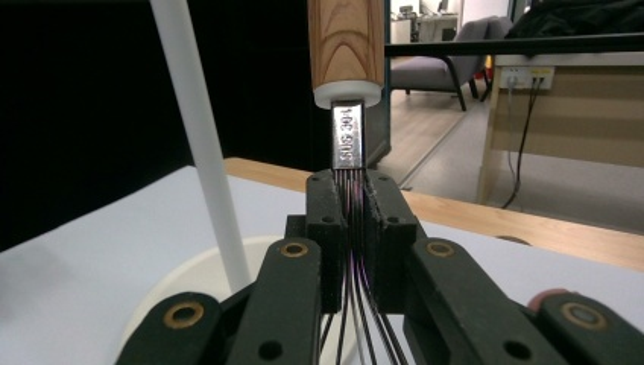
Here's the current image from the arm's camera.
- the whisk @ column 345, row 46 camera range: 0.10 meters.
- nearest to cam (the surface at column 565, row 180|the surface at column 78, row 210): The surface at column 78, row 210.
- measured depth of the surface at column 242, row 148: 1.63 meters.
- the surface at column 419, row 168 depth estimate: 2.09 meters.
